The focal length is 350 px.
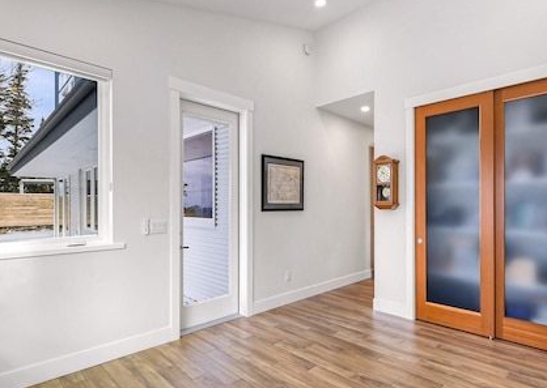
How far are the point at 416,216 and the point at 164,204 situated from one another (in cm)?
257

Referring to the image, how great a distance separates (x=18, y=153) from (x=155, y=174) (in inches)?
38.0

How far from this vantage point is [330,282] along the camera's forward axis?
5.01 meters

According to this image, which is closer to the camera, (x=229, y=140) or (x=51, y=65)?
(x=51, y=65)

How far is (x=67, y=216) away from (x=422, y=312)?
3487mm

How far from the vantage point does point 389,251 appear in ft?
12.8

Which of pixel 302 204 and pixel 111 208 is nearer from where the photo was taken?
pixel 111 208

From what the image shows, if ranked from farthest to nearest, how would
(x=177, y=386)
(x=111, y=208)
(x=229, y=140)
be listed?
(x=229, y=140) → (x=111, y=208) → (x=177, y=386)

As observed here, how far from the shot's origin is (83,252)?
2.95 meters

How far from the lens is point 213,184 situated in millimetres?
4022

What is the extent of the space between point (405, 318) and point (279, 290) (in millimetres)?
1525

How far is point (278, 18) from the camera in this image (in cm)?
428

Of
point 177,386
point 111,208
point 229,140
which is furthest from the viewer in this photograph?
point 229,140

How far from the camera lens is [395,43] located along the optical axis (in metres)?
3.88

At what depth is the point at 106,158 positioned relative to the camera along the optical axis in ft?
10.3

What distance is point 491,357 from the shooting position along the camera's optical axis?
270cm

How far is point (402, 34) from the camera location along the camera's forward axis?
3826 millimetres

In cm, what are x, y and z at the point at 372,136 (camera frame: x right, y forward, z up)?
(168, 581, 96)

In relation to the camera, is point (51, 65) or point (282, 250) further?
point (282, 250)

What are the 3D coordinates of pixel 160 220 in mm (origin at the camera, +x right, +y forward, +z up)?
(-1024, 3376, -249)

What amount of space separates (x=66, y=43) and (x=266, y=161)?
84.0 inches

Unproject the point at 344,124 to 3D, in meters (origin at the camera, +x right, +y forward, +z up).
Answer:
(1.10, 5.29, 1.04)

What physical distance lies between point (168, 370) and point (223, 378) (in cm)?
48
